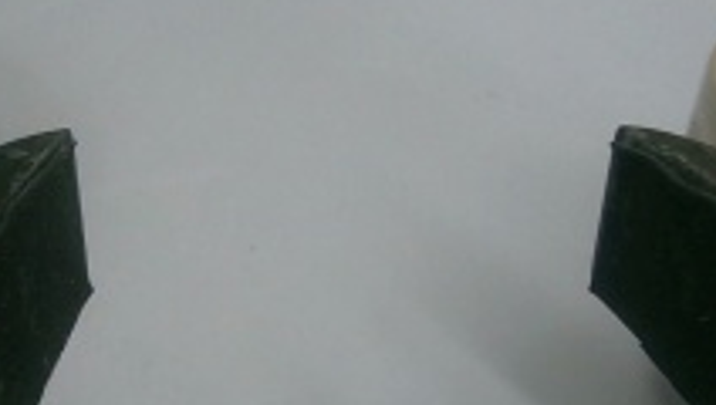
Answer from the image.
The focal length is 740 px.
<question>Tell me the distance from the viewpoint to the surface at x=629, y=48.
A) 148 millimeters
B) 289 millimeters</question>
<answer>B</answer>
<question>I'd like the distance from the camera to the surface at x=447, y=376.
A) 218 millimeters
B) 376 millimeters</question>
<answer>A</answer>
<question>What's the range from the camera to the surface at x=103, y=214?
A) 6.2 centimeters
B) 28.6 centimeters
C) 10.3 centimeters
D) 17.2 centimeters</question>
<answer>B</answer>
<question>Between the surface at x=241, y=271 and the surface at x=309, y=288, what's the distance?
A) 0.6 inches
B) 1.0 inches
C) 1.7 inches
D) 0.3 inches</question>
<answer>B</answer>
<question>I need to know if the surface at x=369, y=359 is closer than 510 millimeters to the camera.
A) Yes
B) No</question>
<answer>A</answer>
